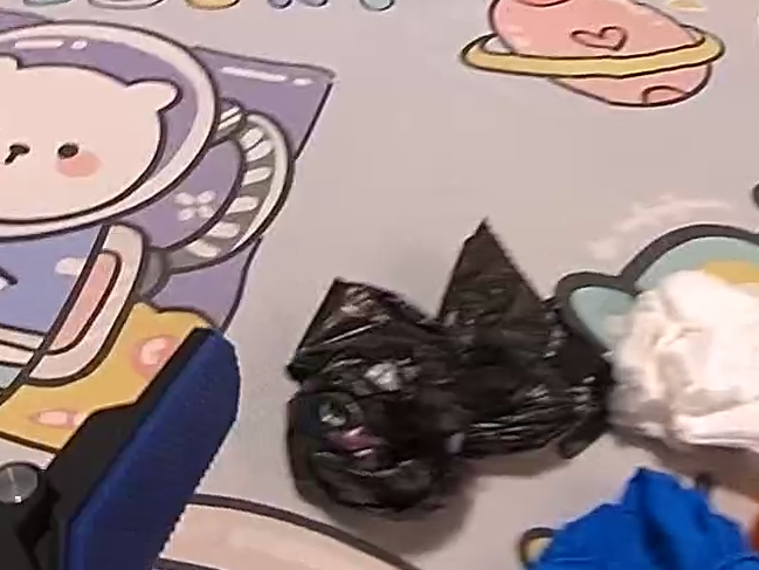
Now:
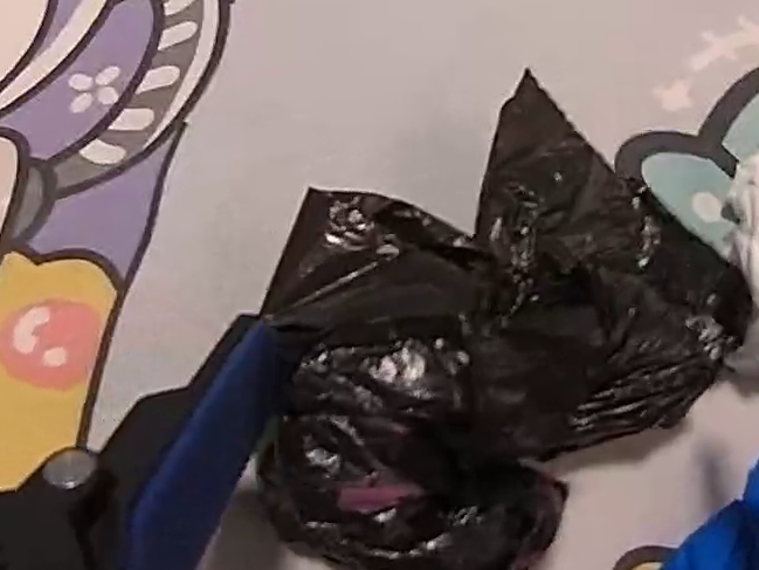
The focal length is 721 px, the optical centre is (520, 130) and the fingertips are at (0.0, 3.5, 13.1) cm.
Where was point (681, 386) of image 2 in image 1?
[551, 423]
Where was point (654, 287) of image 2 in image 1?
[554, 368]
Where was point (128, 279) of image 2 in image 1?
[222, 328]
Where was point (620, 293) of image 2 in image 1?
[531, 368]
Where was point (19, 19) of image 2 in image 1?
[137, 146]
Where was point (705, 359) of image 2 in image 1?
[575, 413]
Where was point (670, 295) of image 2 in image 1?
[564, 374]
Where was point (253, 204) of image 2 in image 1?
[302, 291]
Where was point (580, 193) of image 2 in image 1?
[511, 304]
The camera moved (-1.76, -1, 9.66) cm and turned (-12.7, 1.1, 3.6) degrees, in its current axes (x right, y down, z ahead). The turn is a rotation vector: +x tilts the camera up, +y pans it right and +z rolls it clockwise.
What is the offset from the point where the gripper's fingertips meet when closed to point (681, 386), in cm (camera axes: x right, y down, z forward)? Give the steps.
In image 1: (551, 423)
Lens distortion: noticeable, but triangulation still works here
With the camera's turn undone = (551, 423) rotated by (12.7, -1.1, -3.6) degrees = (548, 248)
Disparity in y = 248 - 386 = -138 px
Pixels from centre = 248 - 130 = 118 px
Depth = (focal length * move down - pixels from centre * move ahead) / disparity = (721 * (-1) - 118 * 9.66) / (-138) = (-721 - 1139.88) / (-138) = -1860.88 / (-138) = 13.5 cm
Right of the camera ≈ 3.2 cm
Down from the camera ≈ 5.1 cm
From the fingertips = (right, down, depth) - fingertips = (3.2, 5.1, 13.5) - (0.0, 3.5, 13.1) = (3.2, 1.6, 0.4) cm
Would the fingertips close on that exact spot? maybe
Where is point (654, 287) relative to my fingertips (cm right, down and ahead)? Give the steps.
In image 1: (554, 368)
Lens distortion: small
With the camera's turn undone = (554, 368) rotated by (12.7, -1.1, -3.6) degrees = (548, 198)
Disparity in x = 548 - 654 = -106 px
Pixels from centre = 548 - 520 = 28 px
Depth = (focal length * move right - pixels from centre * move ahead) / disparity = (721 * (-1.76) - 28 * 9.66) / (-106) = (-1268.96 - 270.48) / (-106) = -1539.44 / (-106) = 14.5 cm
Right of the camera = (x - centre x) * depth / focal length = (654 - 520) * 14.5 / 721 = 2.7 cm
Down from the camera = (y - centre y) * depth / focal length = (287 - 130) * 14.5 / 721 = 3.2 cm
From the fingertips = (right, down, depth) - fingertips = (2.7, 3.2, 14.5) - (0.0, 3.5, 13.1) = (2.7, -0.3, 1.4) cm
Would the fingertips close on that exact spot? maybe
